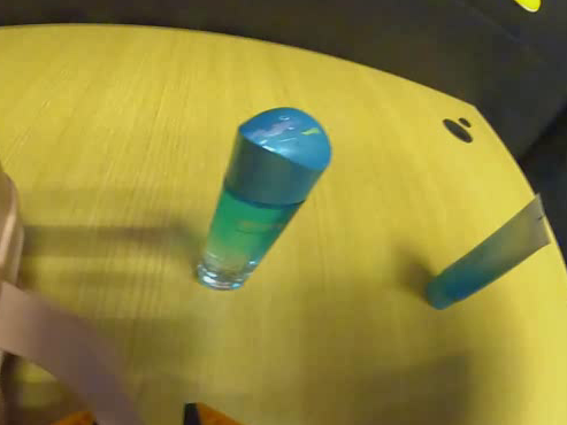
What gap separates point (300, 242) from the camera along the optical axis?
0.30 metres

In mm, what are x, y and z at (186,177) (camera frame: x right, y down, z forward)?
(-82, -35, 313)

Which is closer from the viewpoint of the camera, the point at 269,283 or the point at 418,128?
the point at 269,283

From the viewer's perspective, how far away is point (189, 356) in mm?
217

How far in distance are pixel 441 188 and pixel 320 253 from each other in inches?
8.41

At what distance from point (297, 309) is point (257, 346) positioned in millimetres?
44

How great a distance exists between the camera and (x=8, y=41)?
402mm

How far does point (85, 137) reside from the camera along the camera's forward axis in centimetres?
31.3

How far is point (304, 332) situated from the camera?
0.833 feet

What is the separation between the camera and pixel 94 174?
0.29 meters

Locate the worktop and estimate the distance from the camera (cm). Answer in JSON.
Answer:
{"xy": [129, 122], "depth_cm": 34.1}

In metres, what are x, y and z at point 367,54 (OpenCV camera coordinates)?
(0.159, -0.289, 0.554)

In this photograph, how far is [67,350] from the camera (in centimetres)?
9.6

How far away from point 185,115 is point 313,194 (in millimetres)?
160

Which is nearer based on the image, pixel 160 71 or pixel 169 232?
pixel 169 232

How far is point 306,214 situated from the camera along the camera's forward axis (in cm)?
32.5

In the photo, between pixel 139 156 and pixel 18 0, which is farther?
pixel 18 0

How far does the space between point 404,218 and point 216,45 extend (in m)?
0.37
